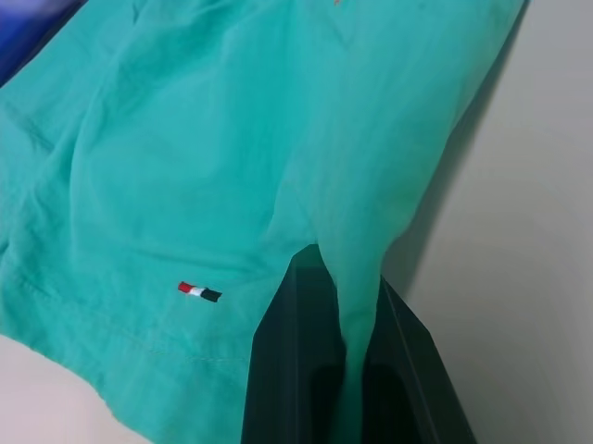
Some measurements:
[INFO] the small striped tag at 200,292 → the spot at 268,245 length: 26 mm
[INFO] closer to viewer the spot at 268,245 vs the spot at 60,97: the spot at 268,245
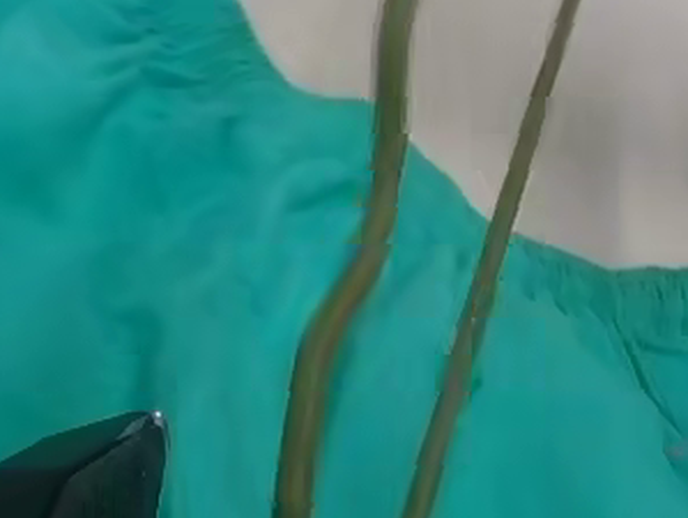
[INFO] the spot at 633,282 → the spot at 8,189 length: 182 mm
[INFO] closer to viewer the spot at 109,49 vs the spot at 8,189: the spot at 8,189
